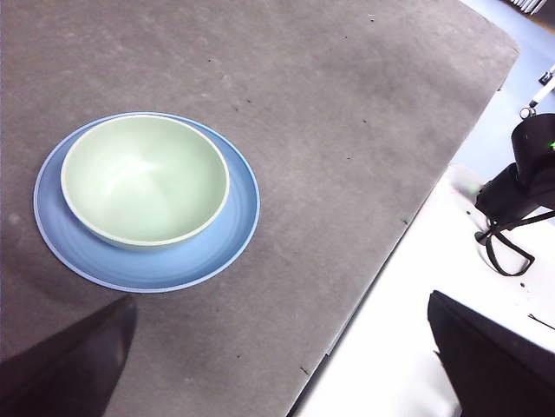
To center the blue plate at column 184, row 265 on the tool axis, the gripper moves 4 inches left and 4 inches down.
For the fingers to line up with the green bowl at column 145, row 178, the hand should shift 6 inches left.
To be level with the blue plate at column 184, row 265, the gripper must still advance 9 inches.
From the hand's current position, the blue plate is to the left.
